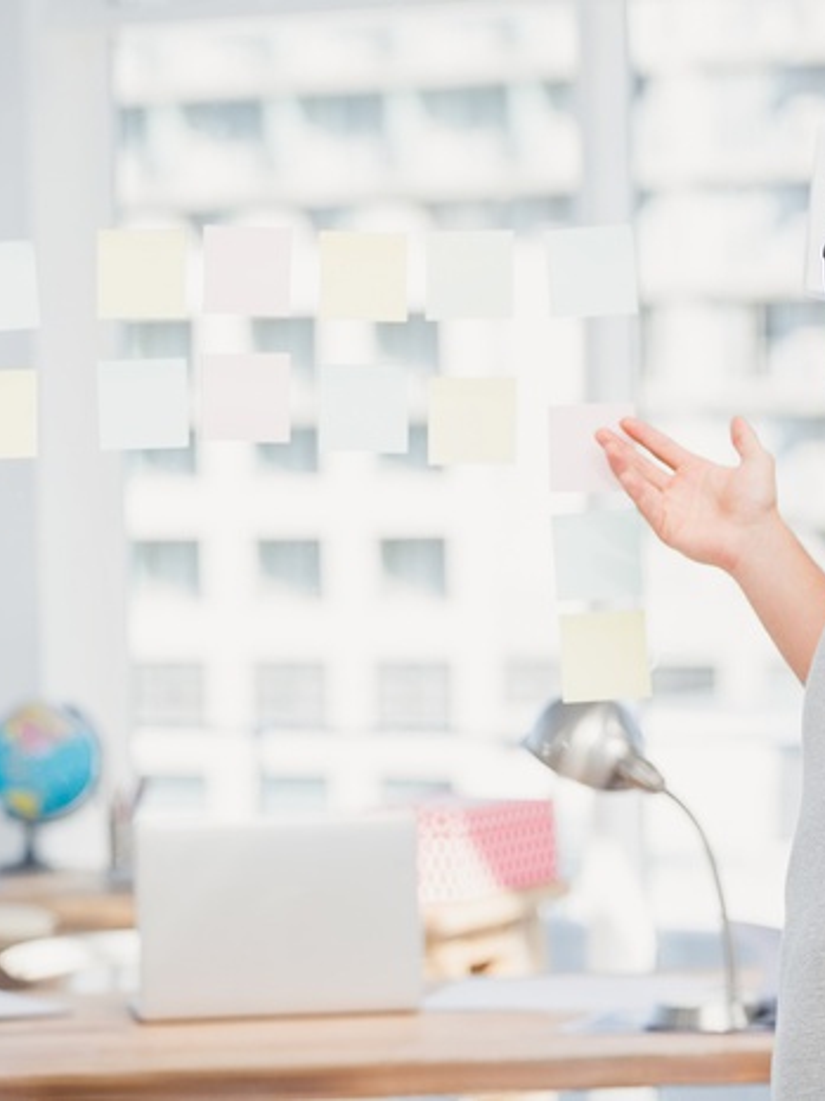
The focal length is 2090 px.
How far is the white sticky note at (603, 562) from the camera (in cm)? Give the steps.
Opposite edges: (597, 508), (597, 604)
True size ≈ 11.7 cm
Size in the image = 604 - 508 = 96 px
Distance = focal length * true size / size in the image = 2090 * 11.7 / 96 = 254.7 cm
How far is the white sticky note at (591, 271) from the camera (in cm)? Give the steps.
Opposite edges: (546, 271), (636, 271)
True size ≈ 11.2 cm
Size in the image = 636 - 546 = 90 px
Distance = focal length * true size / size in the image = 2090 * 11.2 / 90 = 260.1 cm
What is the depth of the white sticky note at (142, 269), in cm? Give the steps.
Opposite edges: (96, 274), (187, 274)
True size ≈ 11.5 cm
Size in the image = 187 - 96 = 91 px
Distance = focal length * true size / size in the image = 2090 * 11.5 / 91 = 264.1 cm
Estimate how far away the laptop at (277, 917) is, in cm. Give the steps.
Opposite edges: (138, 917), (421, 917)
True size ≈ 38.7 cm
Size in the image = 421 - 138 = 283 px
Distance = focal length * true size / size in the image = 2090 * 38.7 / 283 = 285.8 cm
